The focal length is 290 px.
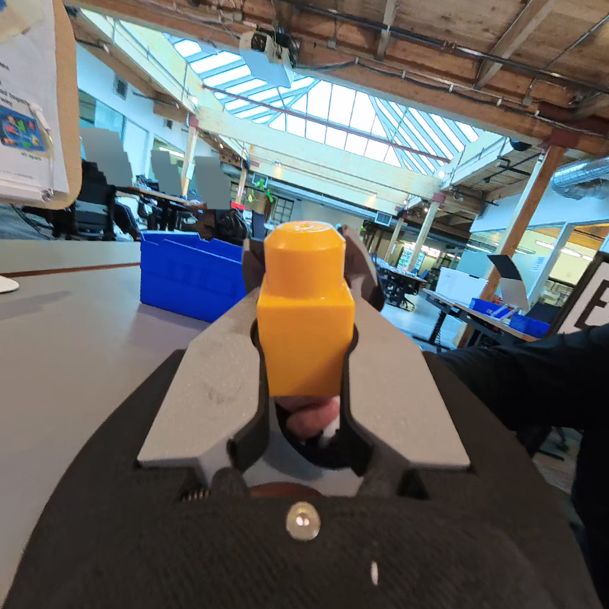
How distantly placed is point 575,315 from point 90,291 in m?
1.169

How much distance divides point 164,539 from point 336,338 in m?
0.066

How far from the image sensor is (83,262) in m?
0.545

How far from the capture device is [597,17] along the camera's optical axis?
2.698 metres

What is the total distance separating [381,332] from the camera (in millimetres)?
100

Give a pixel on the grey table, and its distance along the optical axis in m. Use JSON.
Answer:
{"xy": [51, 346], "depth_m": 0.272}

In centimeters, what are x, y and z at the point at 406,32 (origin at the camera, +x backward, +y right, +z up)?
(-317.3, 105.7, 278.4)

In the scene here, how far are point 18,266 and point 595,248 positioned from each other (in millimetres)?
6714

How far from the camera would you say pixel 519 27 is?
2.856 m

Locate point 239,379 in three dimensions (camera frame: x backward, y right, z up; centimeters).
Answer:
(-8.1, -1.8, -2.2)

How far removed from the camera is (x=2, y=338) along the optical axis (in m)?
0.261

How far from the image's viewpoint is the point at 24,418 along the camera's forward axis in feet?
0.623

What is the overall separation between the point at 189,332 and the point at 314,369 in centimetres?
32.6

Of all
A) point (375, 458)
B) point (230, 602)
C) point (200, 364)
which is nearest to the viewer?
point (230, 602)

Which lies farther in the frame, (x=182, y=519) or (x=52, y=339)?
(x=52, y=339)

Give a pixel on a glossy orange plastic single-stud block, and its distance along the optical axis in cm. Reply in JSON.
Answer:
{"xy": [305, 319], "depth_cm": 9.4}

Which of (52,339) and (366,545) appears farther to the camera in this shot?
(52,339)

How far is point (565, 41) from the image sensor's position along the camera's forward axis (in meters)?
2.990

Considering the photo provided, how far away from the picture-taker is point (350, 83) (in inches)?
152.89
